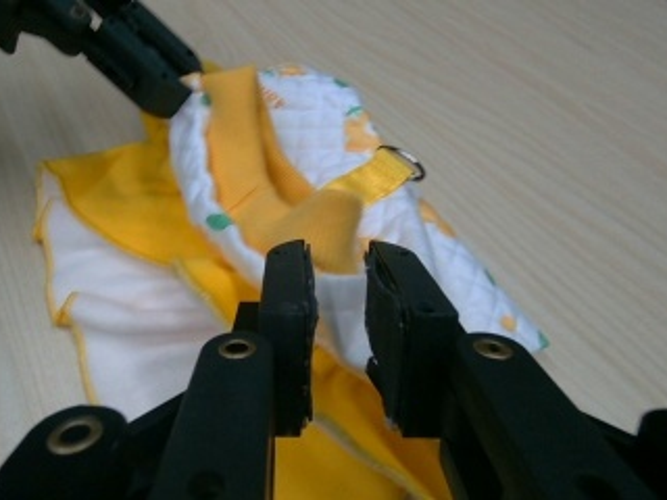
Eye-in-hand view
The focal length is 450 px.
Input: What is the distance between the camera and point x=499, y=84 in cm? Answer in a sentence.
Output: I'd say 31.4 cm.
Input: Estimate the real-world distance between the garment at x=274, y=178 and point x=645, y=271. (in cm) Tell me briefly.
Output: Around 19.0 cm, point to point.
Input: In terms of distance to the camera, which is greater: the garment at x=274, y=178 or point x=411, y=71? Answer in a sentence.
Output: I'd go with point x=411, y=71.
